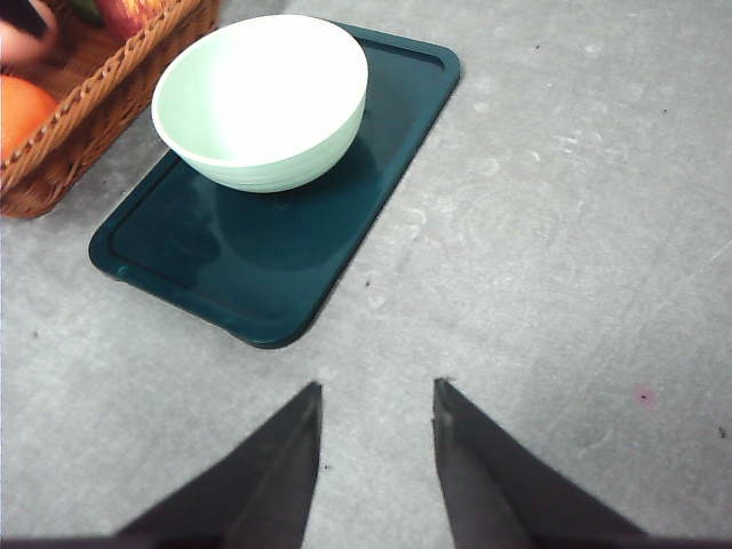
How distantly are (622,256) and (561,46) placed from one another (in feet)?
0.62

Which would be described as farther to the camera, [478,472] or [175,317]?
[175,317]

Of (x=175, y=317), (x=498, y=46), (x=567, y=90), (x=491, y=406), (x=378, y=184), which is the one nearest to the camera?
(x=491, y=406)

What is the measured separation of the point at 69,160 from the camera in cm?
35.5

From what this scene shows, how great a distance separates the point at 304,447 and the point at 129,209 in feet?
1.01

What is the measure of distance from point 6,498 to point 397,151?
30.0cm

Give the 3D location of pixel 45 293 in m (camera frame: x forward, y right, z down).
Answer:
(0.331, -0.210, 0.013)

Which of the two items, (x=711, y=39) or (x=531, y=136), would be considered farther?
(x=711, y=39)

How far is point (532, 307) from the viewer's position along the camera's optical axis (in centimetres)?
29.3

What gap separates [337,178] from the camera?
35.0cm

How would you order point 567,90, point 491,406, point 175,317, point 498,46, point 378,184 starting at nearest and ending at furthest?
point 491,406 → point 175,317 → point 378,184 → point 567,90 → point 498,46

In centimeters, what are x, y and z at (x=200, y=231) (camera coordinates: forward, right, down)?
(34.0, -11.5, -2.7)

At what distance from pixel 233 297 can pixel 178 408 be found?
69mm

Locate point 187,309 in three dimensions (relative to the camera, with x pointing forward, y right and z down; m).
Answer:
(0.305, -0.111, 0.021)

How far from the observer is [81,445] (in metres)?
0.28

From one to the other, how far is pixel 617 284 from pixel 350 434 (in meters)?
0.17

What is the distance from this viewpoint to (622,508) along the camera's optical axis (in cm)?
23.8

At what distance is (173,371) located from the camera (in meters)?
0.29

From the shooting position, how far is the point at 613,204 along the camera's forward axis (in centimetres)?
32.2

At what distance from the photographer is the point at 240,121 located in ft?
1.19

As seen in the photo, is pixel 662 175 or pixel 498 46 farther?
pixel 498 46

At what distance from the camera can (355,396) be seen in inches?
10.90

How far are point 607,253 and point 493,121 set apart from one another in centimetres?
12.5
